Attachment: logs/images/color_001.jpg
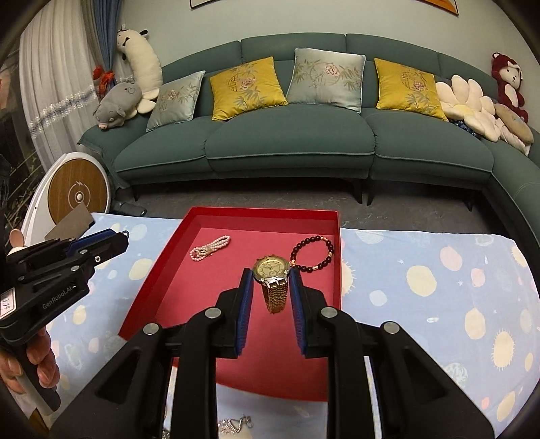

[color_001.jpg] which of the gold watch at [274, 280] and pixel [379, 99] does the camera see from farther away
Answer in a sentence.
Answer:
Pixel [379, 99] is further away.
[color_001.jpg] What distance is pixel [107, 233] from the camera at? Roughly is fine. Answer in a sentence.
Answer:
Its depth is about 15 cm.
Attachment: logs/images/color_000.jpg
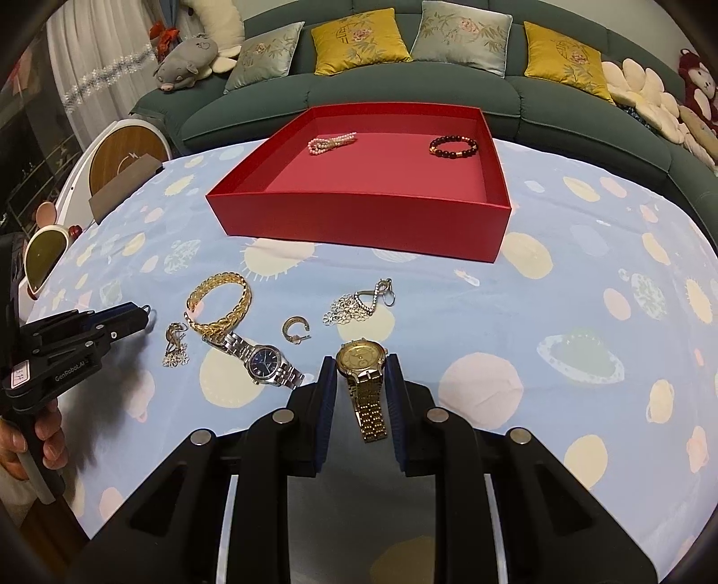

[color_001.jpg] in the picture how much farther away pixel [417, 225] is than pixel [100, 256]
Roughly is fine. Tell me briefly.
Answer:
Close to 66 cm.
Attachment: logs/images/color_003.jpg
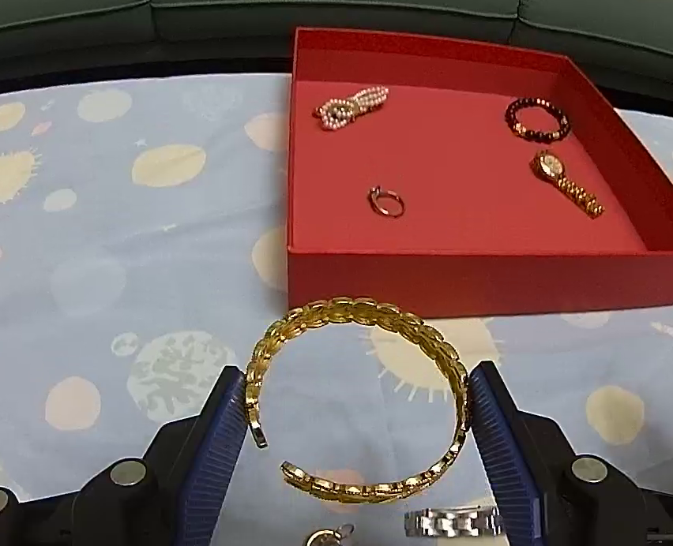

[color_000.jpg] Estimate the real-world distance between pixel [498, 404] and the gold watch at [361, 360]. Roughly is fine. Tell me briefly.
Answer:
About 8 cm apart.
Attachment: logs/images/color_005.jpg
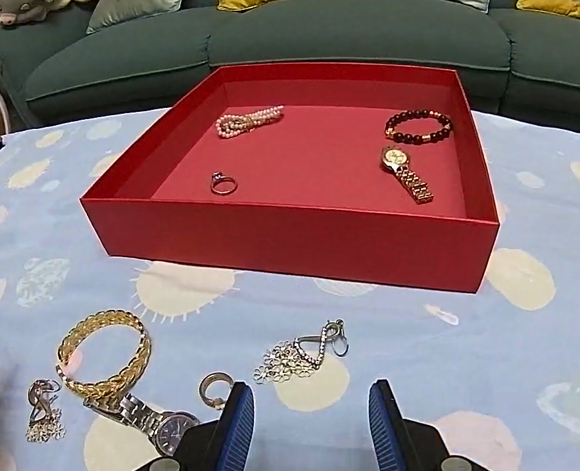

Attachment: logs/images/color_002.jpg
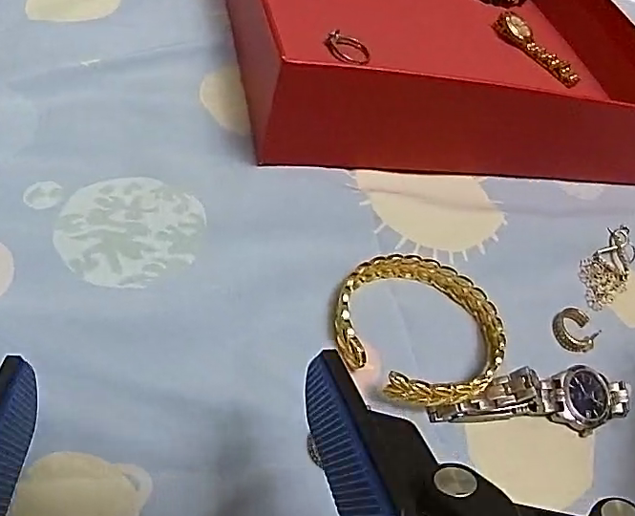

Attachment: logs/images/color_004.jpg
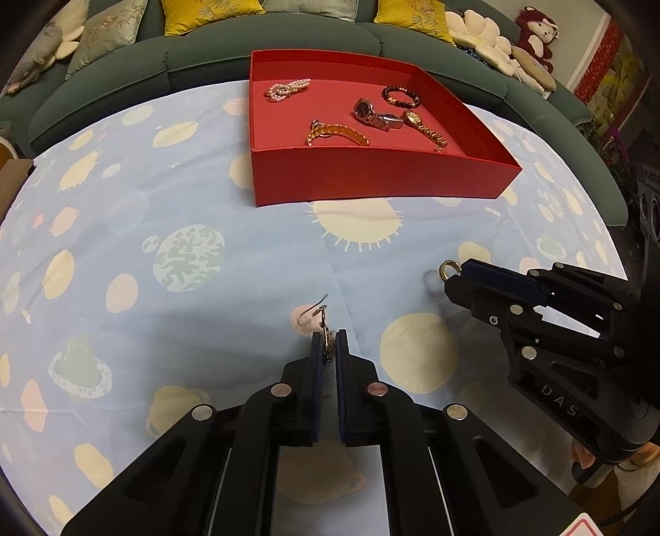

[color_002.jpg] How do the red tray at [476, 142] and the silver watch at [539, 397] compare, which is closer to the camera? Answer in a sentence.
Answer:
The silver watch is nearer.
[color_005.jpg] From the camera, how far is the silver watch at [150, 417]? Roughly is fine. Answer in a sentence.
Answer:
That's 17 cm.
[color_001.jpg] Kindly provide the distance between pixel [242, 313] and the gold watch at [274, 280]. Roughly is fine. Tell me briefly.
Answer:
Somewhere around 4 cm.
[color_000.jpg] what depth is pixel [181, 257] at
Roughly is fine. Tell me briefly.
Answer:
About 24 cm.
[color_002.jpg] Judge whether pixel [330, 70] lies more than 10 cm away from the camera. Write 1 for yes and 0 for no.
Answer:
1
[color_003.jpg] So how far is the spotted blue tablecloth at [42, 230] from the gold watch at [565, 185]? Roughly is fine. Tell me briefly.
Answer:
Somewhere around 35 cm.
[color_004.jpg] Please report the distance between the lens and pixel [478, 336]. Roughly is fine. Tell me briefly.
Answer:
About 15 cm from the camera.
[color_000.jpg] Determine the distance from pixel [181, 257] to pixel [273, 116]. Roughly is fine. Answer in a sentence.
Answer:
It's about 85 cm.
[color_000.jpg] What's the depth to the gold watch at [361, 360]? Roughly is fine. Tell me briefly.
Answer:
Roughly 12 cm.
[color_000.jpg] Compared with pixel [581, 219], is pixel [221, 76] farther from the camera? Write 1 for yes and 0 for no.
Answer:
1
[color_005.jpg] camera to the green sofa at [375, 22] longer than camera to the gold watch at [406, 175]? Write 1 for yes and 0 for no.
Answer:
1
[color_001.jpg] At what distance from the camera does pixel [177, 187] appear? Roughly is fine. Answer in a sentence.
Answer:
Pixel [177, 187] sits about 131 cm away.
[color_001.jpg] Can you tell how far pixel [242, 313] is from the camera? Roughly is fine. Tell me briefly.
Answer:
Approximately 8 cm.
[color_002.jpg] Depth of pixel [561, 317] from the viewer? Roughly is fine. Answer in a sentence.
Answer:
It's about 22 cm away.
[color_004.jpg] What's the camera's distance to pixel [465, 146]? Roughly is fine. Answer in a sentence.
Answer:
That's 24 cm.
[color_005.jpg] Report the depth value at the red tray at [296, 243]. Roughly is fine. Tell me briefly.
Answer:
21 cm or so.
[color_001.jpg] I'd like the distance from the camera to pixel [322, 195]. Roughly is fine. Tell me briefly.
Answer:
Estimated at 103 cm.
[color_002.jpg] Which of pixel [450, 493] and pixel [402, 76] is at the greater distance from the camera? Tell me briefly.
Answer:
Looks like pixel [402, 76].
